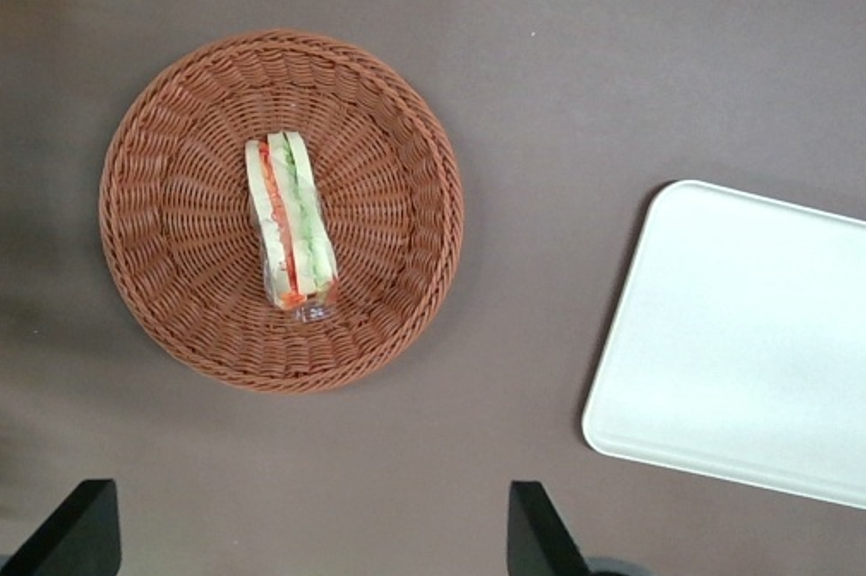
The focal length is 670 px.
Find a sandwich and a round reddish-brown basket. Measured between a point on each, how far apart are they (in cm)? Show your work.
Sandwich: at (290, 218), depth ≈ 50.0 cm
Round reddish-brown basket: at (177, 288), depth ≈ 57.9 cm
Difference in the image plane ≈ 12.1 cm
Depth difference = 57.9 - 50.0 = 7.9 cm
Total distance = √(difference in the image plane² + depth difference²) = √(12.1² + 7.9²) = 14.5 cm
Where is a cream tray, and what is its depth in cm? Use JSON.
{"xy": [775, 355], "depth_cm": 61.6}
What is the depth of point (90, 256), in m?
0.594
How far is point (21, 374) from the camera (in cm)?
61.5
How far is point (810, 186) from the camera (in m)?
0.587
